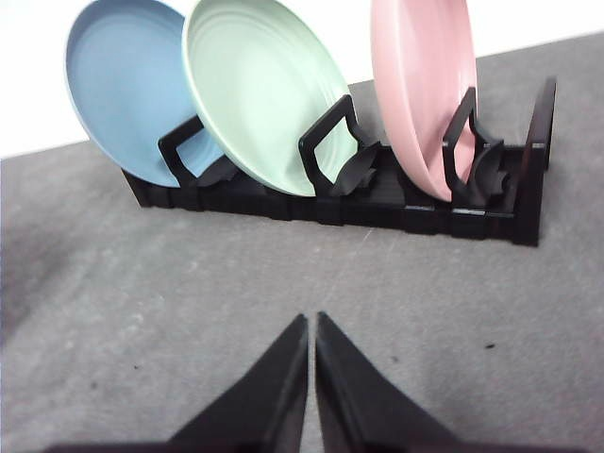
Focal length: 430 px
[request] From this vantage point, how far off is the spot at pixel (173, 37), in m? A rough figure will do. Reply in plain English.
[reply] Along the camera's viewing axis, the spot at pixel (173, 37) is 0.48 m out.
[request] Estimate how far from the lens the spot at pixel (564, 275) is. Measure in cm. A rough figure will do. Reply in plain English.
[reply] The depth of the spot at pixel (564, 275) is 27 cm.
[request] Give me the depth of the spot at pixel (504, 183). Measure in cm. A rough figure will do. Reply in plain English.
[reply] The depth of the spot at pixel (504, 183) is 35 cm.
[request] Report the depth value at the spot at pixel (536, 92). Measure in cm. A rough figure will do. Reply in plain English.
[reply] From the lens, the spot at pixel (536, 92) is about 51 cm away.
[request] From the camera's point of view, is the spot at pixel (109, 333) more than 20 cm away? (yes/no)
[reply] yes
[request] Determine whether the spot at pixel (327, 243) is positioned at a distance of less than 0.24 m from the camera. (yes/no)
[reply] no
